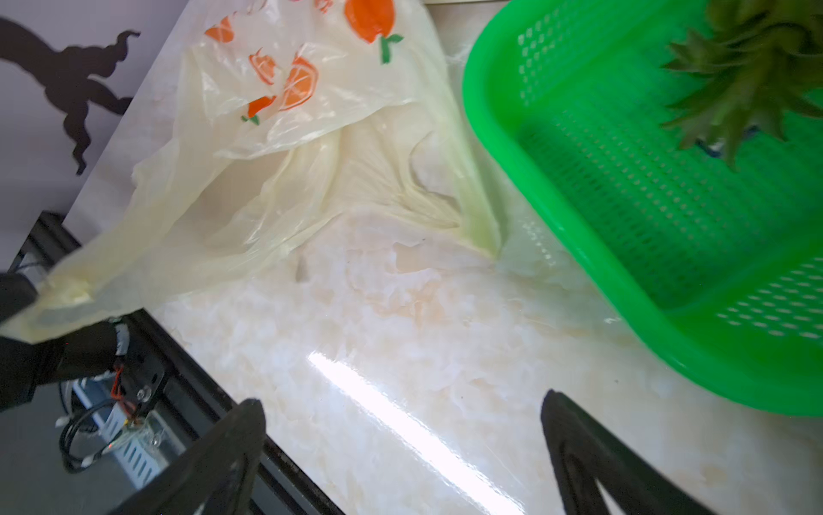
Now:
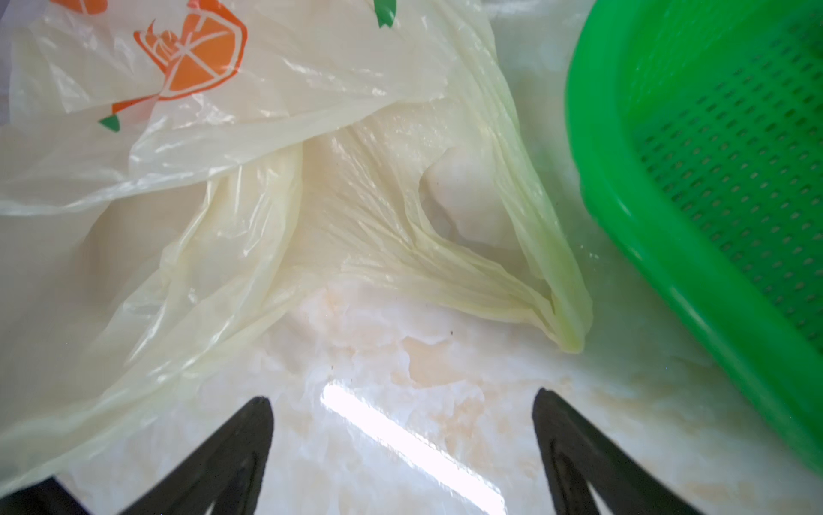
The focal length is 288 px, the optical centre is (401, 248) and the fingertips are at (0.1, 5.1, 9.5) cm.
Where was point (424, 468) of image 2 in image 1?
[400, 323]
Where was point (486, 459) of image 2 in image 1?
[439, 316]
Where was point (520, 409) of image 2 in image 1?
[463, 284]
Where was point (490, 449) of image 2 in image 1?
[442, 309]
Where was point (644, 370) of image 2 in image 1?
[540, 260]
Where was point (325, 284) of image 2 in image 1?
[349, 210]
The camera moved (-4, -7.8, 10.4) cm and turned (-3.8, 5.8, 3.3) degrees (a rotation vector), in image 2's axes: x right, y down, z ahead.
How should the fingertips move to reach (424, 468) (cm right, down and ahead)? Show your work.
Match in image 1: (400, 323)
Lens distortion: small
Corrected for the turn = (400, 323) rotated by (3.8, -5.8, -3.3) degrees = (375, 304)
Disparity in y = 304 - 468 = -164 px
Pixels from centre = 304 - 248 = 56 px
Depth = (focal length × move down - pixels from centre × move ahead) / disparity = (288 × (-7.8) - 56 × 10.4) / (-164) = (-2246.4 - 582.4) / (-164) = -2828.8 / (-164) = 17.2 cm
Right of the camera ≈ 1.4 cm
Down from the camera ≈ 12.3 cm
Offset = (right, down, depth) - fingertips = (1.4, 12.3, 17.2) - (0.1, 5.1, 9.5) = (1.3, 7.2, 7.7) cm
Would the fingertips close on that exact spot? no
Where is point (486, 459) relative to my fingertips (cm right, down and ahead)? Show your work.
Match in image 1: (439, 316)
Lens distortion: small
Corrected for the turn = (439, 316) rotated by (3.8, -5.8, -3.3) degrees = (413, 294)
Disparity in y = 294 - 459 = -165 px
Pixels from centre = 294 - 248 = 46 px
Depth = (focal length × move down - pixels from centre × move ahead) / disparity = (288 × (-7.8) - 46 × 10.4) / (-165) = (-2246.4 - 478.4) / (-165) = -2724.8 / (-165) = 16.5 cm
Right of the camera ≈ 4.9 cm
Down from the camera ≈ 11.3 cm
Offset = (right, down, depth) - fingertips = (4.9, 11.3, 16.5) - (0.1, 5.1, 9.5) = (4.8, 6.2, 7.0) cm
Would the fingertips close on that exact spot? no
